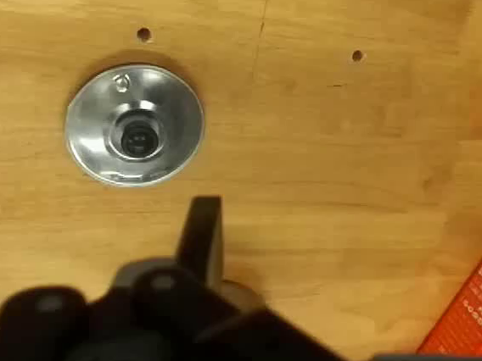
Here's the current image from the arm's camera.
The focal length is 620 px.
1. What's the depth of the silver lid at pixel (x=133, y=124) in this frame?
~0.421m.
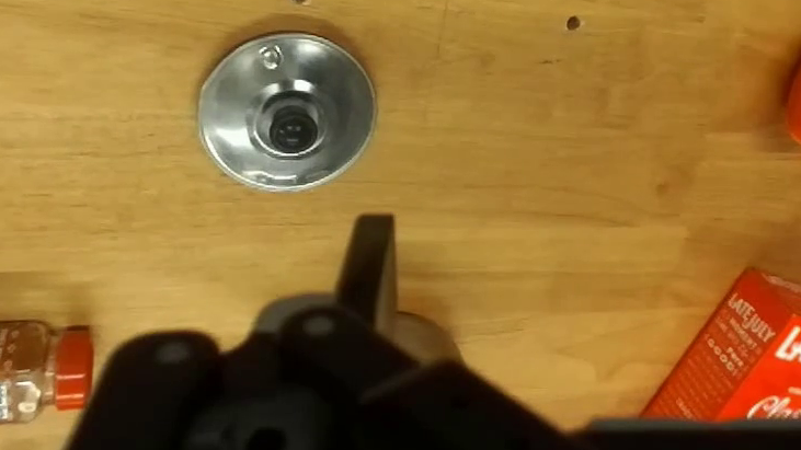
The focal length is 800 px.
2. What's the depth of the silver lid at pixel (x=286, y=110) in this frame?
~0.424m.
